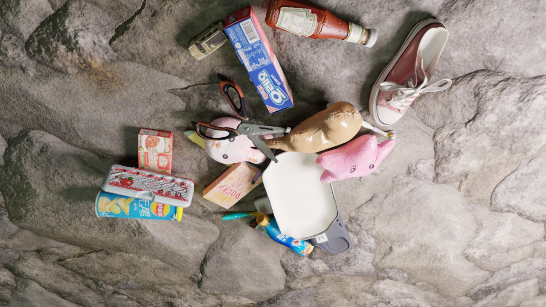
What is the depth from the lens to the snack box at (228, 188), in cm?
100.2
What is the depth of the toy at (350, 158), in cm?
88.8
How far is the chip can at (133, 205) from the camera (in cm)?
102.0
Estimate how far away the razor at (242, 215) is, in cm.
108.6
